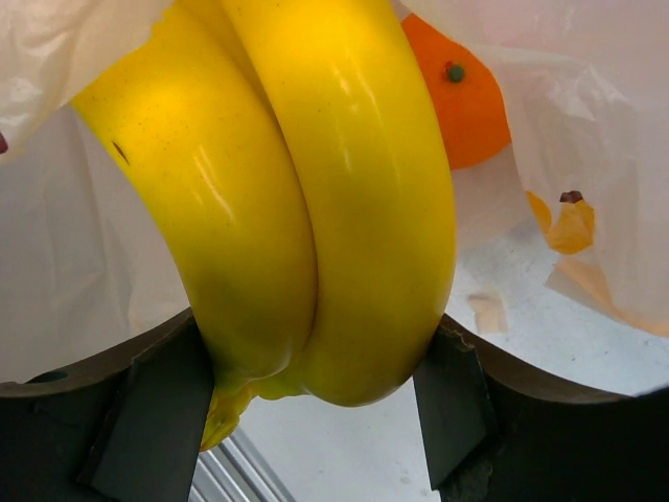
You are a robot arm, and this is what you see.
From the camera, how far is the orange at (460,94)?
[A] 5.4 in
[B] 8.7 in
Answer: B
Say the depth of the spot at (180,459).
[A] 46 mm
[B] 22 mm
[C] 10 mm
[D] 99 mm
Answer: D
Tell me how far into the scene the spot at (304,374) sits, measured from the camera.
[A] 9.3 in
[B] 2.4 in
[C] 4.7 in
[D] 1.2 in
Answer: C
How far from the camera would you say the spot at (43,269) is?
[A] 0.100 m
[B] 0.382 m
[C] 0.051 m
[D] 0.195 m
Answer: B
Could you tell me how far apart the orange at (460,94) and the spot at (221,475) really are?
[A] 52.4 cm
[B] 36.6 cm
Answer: B
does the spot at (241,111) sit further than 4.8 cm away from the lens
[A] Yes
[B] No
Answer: A
